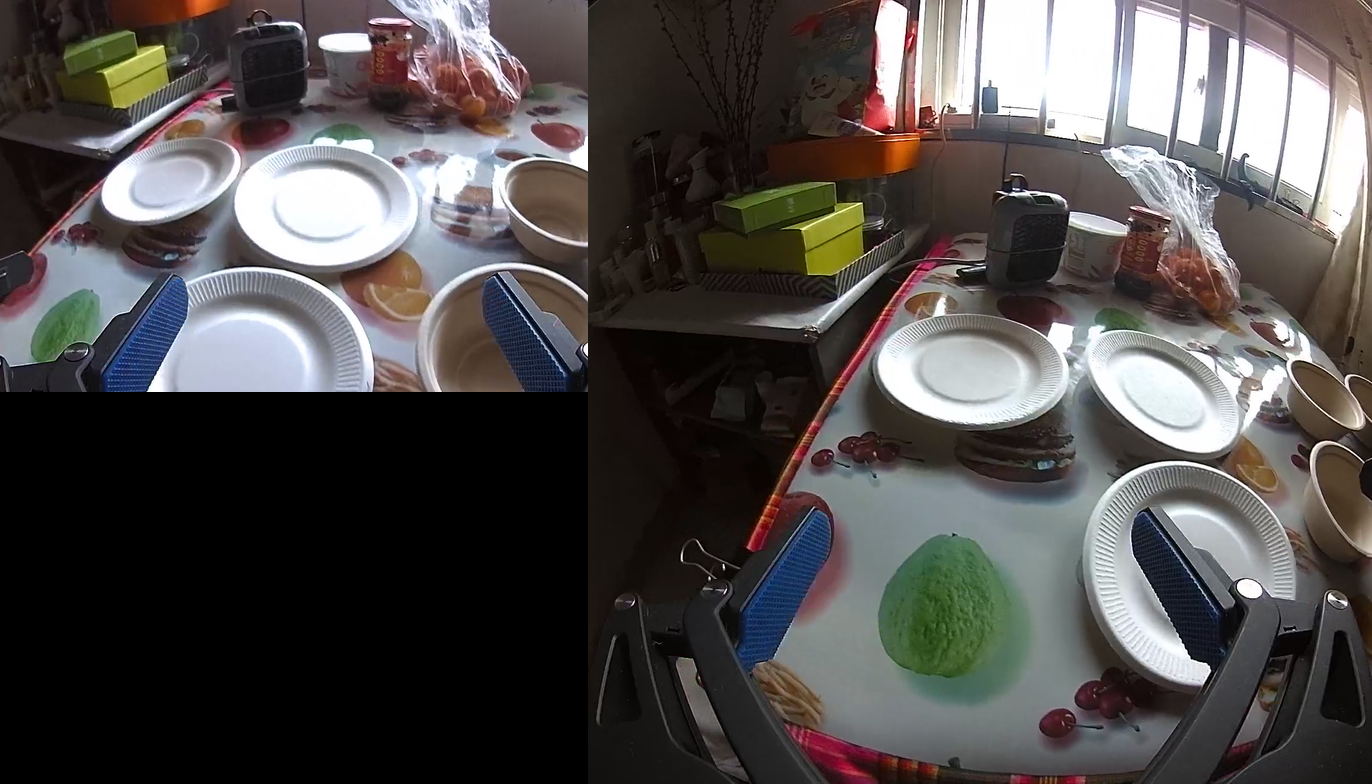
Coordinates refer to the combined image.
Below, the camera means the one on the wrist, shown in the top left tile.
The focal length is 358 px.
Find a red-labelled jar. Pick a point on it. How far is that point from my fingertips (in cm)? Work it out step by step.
Where the fingertips would meet: pixel (335, 270), depth ≈ 12.9 cm
Red-labelled jar: pixel (389, 63), depth ≈ 49.6 cm
Ahead = object depth - fingertip depth = 49.6 - 12.9 = 36.7 cm
Right of the fingertips ≈ 8.1 cm
Down from the fingertips ≈ -19.5 cm
Straight-line distance = √(ahead² + right² + down²) = √(36.7² + 8.1² + (-19.5)²) = 42.3 cm
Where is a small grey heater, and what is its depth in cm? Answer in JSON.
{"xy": [269, 65], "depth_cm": 49.7}
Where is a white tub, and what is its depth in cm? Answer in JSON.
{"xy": [347, 63], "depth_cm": 54.7}
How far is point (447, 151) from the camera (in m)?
0.431
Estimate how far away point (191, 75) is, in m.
0.671
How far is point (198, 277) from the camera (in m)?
0.283
